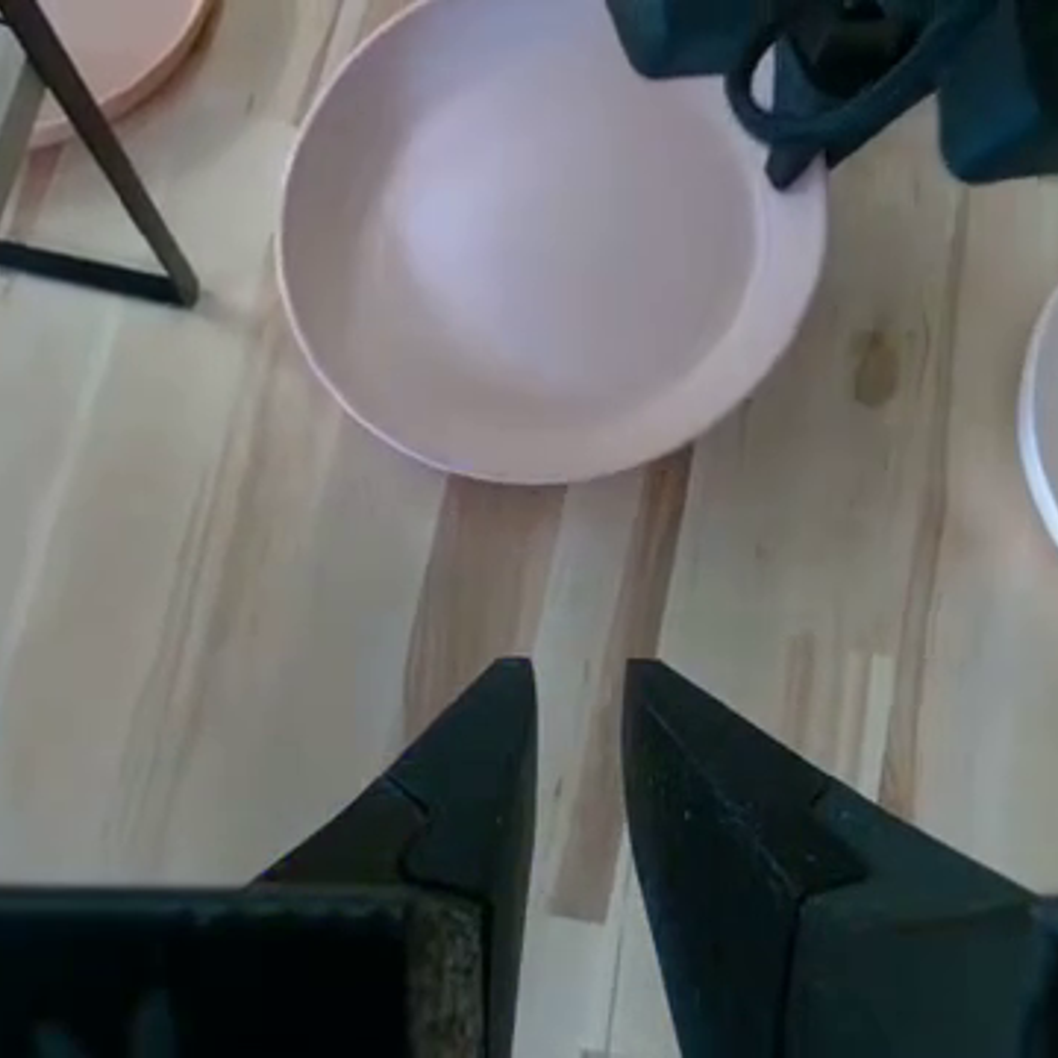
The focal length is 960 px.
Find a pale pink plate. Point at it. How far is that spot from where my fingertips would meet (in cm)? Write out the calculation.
Where the fingertips would meet: at (591, 703), depth ≈ 11.0 cm
Pale pink plate: at (551, 260), depth ≈ 36.2 cm
Ahead = object depth − fingertip depth = 36.2 − 11.0 = 25.2 cm
Right of the fingertips ≈ 0.8 cm
Down from the fingertips ≈ -12.4 cm
Straight-line distance = √(ahead² + right² + down²) = √(25.2² + 0.8² + (-12.4)²) = 28.1 cm
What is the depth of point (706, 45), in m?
0.240
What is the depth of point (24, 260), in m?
0.360
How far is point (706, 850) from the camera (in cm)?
7.6
